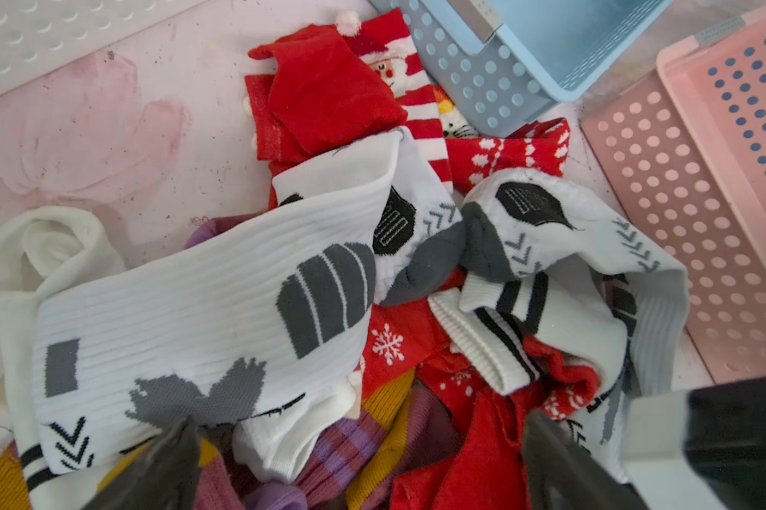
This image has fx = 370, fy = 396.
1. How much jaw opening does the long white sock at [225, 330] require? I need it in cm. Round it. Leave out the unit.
8
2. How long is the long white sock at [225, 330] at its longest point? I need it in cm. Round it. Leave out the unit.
17
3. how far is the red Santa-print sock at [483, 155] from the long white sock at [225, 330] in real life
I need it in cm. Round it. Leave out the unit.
22
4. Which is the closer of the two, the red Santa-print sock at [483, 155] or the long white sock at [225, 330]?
long white sock
